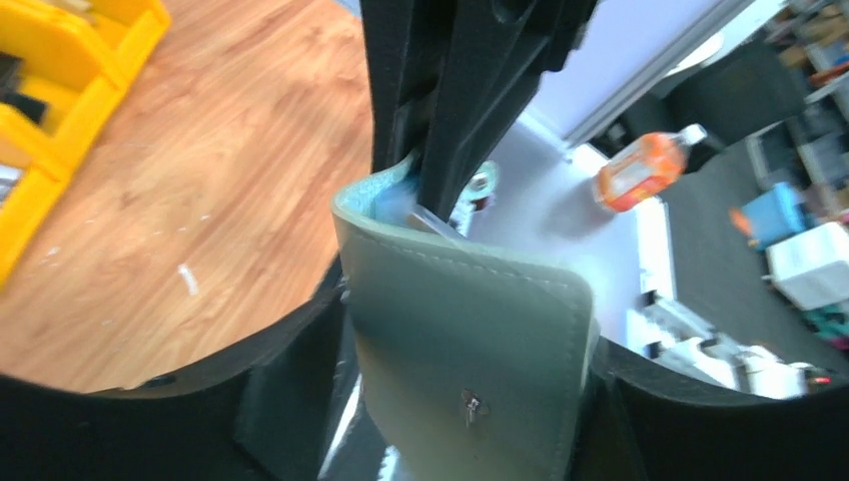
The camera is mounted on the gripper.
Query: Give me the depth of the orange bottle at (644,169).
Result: 77.4 cm from the camera.
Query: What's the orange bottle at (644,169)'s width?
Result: I'd say 10.2 cm.
